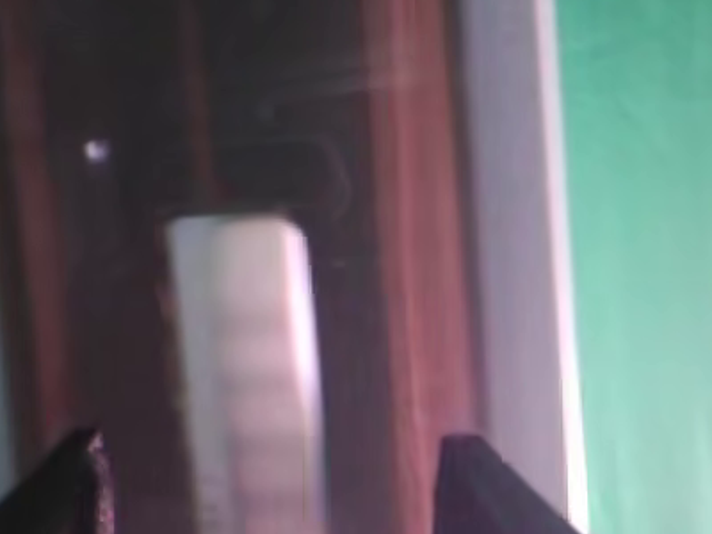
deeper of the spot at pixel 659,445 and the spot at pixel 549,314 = The spot at pixel 659,445
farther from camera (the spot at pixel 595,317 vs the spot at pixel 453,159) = The spot at pixel 595,317
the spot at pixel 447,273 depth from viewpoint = 0.15 meters
